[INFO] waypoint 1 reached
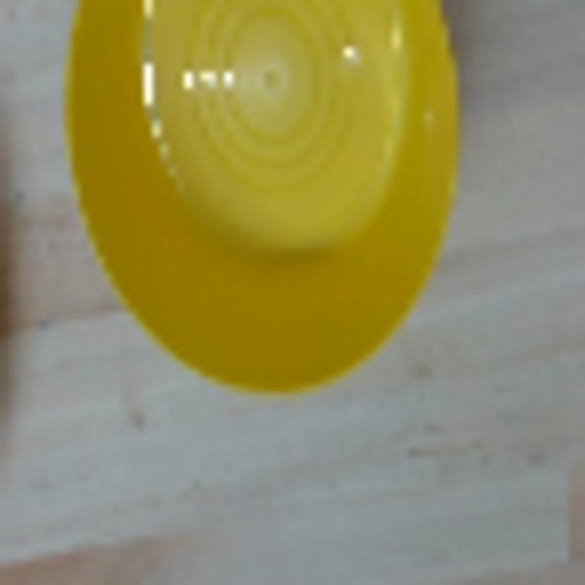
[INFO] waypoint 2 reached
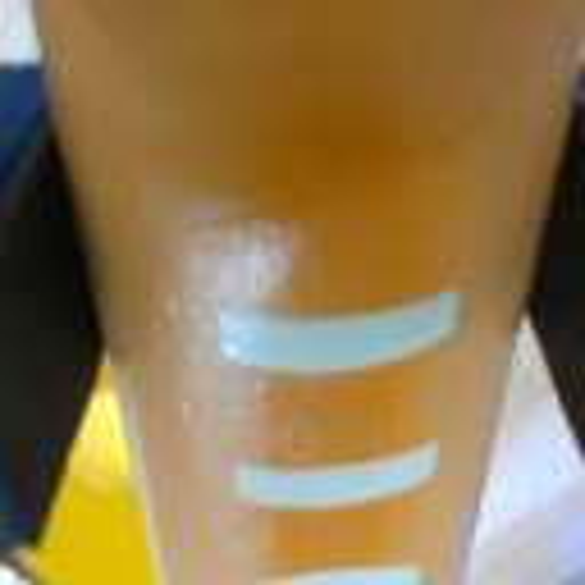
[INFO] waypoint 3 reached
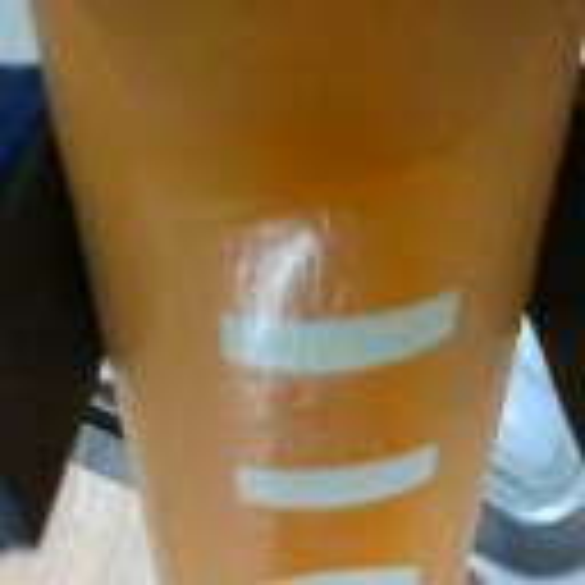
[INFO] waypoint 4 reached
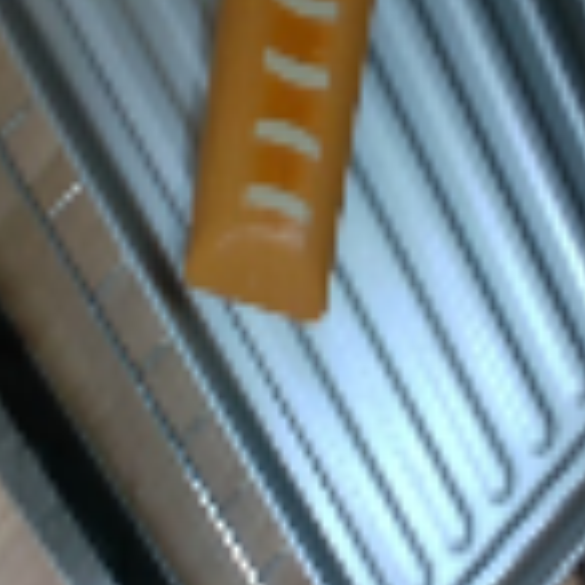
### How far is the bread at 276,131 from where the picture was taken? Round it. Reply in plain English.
About 35 cm from the camera.

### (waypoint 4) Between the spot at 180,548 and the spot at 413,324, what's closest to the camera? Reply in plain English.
The spot at 413,324 is closer to the camera.

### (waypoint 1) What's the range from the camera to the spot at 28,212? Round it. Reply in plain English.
Approximately 35 cm.

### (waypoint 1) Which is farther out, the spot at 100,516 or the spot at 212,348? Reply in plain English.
The spot at 100,516 is the more distant one.

